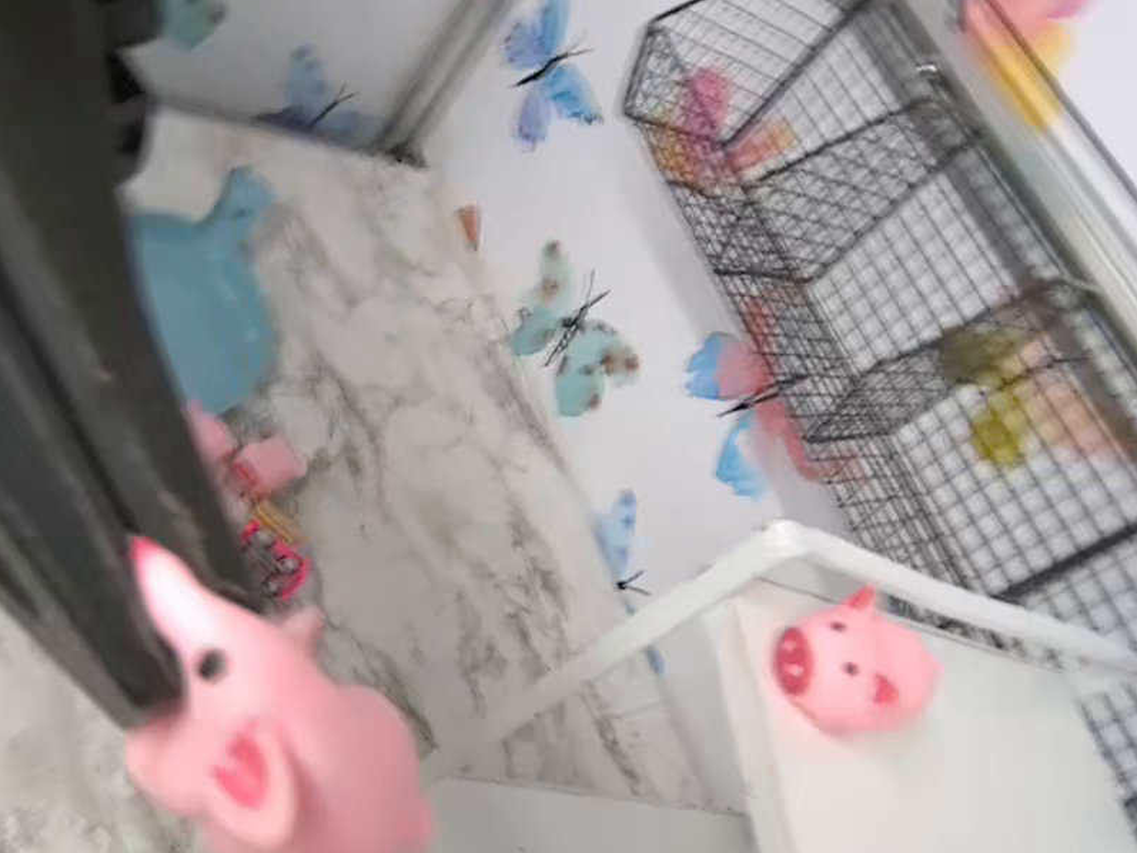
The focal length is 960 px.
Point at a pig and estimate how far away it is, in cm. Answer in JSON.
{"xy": [856, 671], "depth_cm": 25.6}
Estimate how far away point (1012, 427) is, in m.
0.553
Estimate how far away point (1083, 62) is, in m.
0.523
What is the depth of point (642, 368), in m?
0.755
